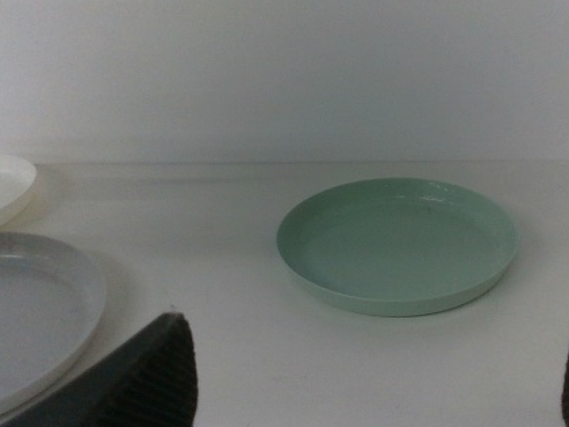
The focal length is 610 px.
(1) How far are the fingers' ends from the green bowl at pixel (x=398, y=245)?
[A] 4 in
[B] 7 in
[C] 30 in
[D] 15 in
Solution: D
